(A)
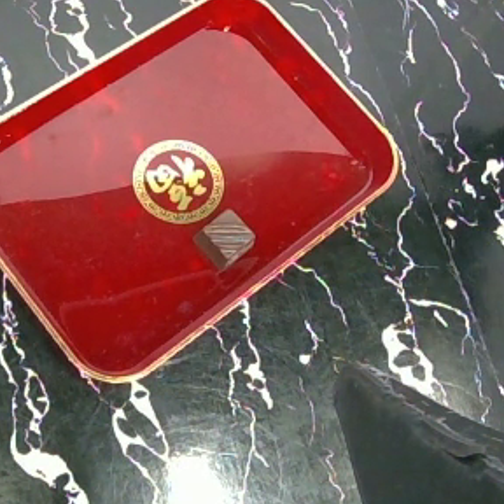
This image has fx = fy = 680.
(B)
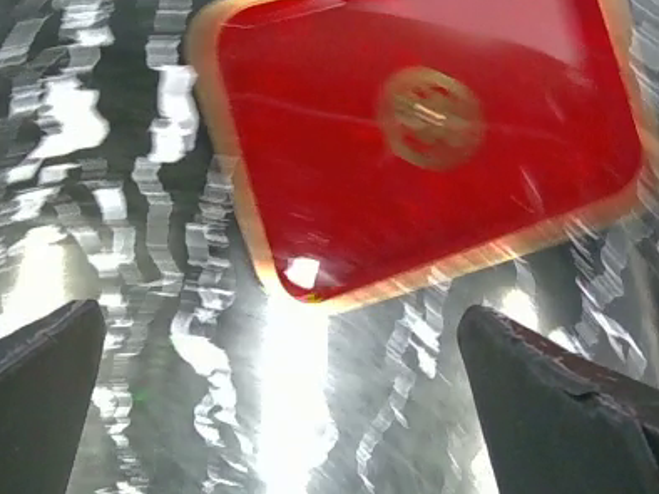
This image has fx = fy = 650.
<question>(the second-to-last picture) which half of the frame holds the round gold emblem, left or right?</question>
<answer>left</answer>
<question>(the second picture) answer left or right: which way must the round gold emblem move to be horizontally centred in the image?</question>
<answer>left</answer>
